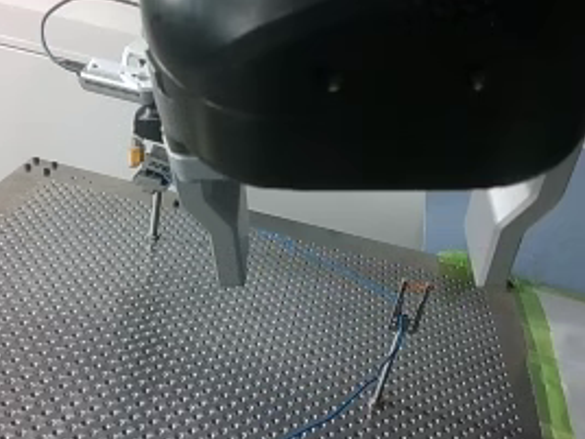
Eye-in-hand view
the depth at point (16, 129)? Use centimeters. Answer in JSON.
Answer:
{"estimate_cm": 160.1}
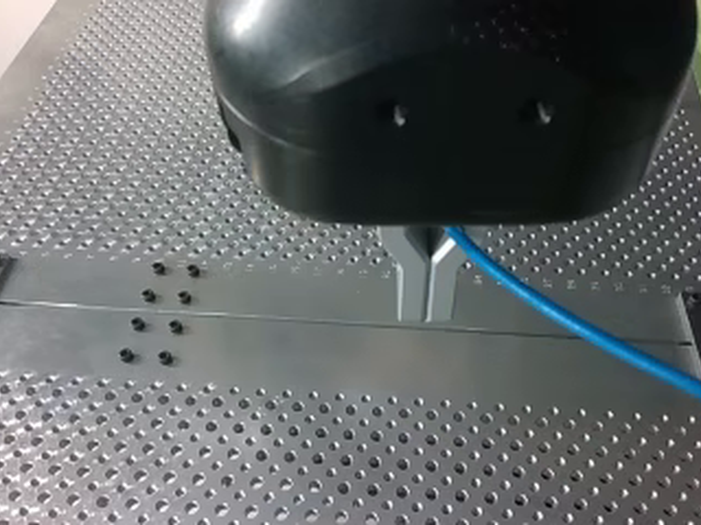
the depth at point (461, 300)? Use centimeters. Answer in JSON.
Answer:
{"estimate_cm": 55.7}
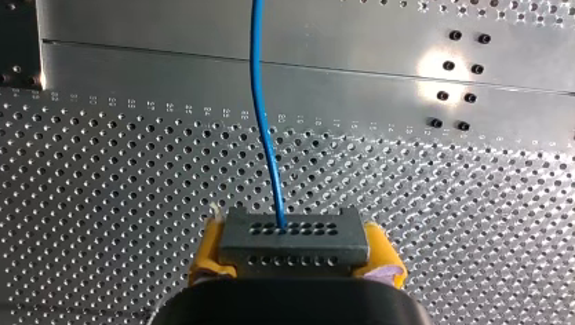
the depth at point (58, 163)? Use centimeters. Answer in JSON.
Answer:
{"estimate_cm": 45.9}
